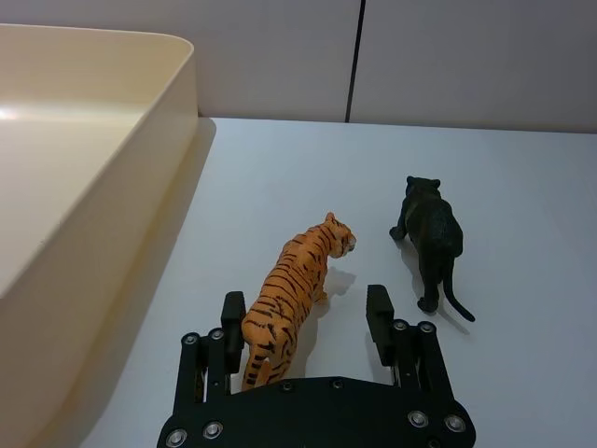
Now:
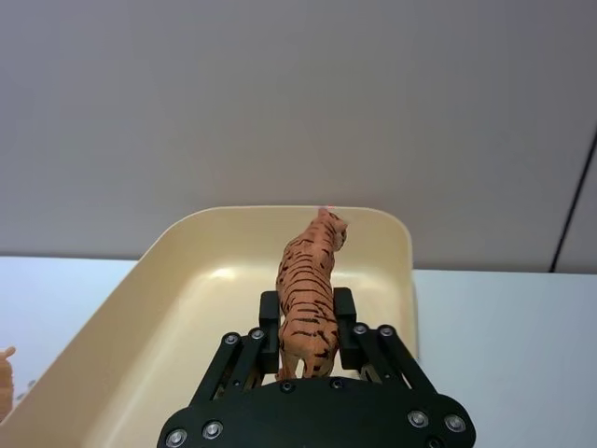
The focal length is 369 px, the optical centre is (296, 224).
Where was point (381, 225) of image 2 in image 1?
[178, 51]
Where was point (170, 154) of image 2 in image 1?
out of view
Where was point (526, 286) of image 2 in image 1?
[320, 129]
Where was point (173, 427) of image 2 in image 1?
on the gripper
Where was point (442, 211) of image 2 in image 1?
[242, 45]
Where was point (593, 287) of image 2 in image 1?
[373, 130]
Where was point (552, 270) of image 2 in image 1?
[347, 120]
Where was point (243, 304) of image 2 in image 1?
[26, 138]
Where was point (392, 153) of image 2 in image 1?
out of view
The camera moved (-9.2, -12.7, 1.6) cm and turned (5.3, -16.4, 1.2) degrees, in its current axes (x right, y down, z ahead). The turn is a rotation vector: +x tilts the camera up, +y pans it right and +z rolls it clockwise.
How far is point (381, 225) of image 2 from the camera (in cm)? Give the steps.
Match in image 1: (178, 51)
Lens distortion: small
Corrected for the turn = (178, 51) rotated by (-5.3, 16.4, -1.2) degrees = (287, 99)
Shift in y = 99 - 225 = -126 px
Pixels from centre = 99 - 224 = -125 px
Depth = (focal length * move down - pixels from centre * move ahead) / shift = (369 * (-12.7) - (-125) * 1.6) / (-126) = (-4686.3 - (-200)) / (-126) = -4486.3 / (-126) = 35.6 cm
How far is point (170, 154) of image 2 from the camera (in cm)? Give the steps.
Match in image 1: out of view, so can't triangulate
Depth ~ 37.3 cm
